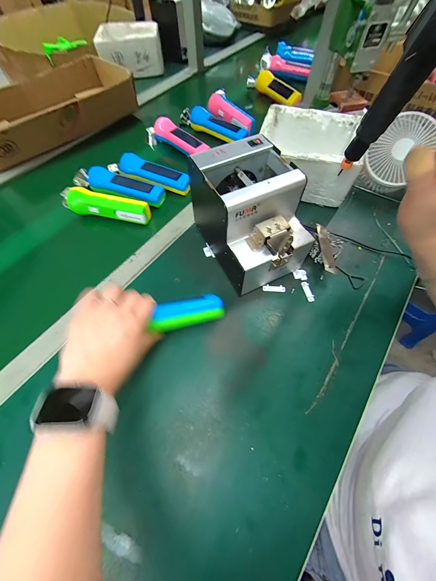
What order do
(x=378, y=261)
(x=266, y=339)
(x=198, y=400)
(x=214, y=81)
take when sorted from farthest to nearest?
(x=214, y=81) > (x=378, y=261) > (x=266, y=339) > (x=198, y=400)

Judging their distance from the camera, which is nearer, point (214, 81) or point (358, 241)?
point (358, 241)

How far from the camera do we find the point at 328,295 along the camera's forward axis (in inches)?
15.40

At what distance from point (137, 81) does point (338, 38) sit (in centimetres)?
62.7

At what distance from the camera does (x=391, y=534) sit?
0.167 m

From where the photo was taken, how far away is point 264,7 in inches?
32.57

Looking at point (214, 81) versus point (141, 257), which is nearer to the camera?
point (141, 257)

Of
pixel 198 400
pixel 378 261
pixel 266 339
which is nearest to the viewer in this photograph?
pixel 198 400

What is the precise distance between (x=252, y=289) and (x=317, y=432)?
218mm

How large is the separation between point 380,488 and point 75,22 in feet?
6.057

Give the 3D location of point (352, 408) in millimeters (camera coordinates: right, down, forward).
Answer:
(178, 156, 306)

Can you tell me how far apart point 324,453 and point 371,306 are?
0.231 metres

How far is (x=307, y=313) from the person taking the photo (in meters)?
0.374

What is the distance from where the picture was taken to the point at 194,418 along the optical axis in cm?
30.6

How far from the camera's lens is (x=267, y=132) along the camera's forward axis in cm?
46.1

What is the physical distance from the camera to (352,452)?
1.002 ft

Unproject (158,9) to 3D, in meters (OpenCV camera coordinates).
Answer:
(-0.183, -0.865, 0.708)

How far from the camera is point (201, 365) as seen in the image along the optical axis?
13.12 inches

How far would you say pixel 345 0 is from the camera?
41.7 cm

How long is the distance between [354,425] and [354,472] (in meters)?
0.054

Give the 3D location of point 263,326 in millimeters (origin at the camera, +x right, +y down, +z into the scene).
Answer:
(72, 57, 363)

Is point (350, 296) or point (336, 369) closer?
point (336, 369)

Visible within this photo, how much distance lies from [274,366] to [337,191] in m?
0.354
